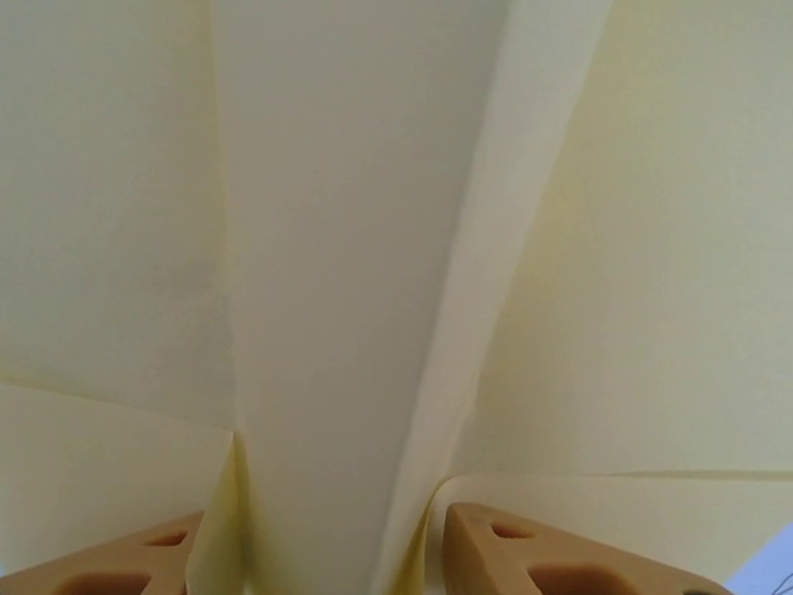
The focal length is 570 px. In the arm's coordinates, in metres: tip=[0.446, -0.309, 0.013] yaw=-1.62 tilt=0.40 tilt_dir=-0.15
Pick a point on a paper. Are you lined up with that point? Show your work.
Paper: pixel (762, 582)
Spot straight below the gripper: (337, 534)
Gap right in the picture ≈ 0.074 m
Gap up in the picture ≈ -0.011 m
Picture right, in the arm's axes = (cos(yaw), sin(yaw)) = (cos(-1.62), sin(-1.62)) = (-0.049, -0.999)
Picture up, in the arm's axes = (-sin(yaw), cos(yaw)) = (0.999, -0.049)
Move = gap right × picture right + gap up × picture up = 0.074 × (-0.049, -0.999) + (-0.011) × (0.999, -0.049) = (-0.015, -0.073) m
Goal = tip + move = (0.446, -0.309) + (-0.015, -0.073) = (0.431, -0.382) m
Length of the move = √((-0.015)² + (-0.073)²) = 0.075 m
Lined up (within 0.02 m)? 0.075 ≥ 0.02, so no
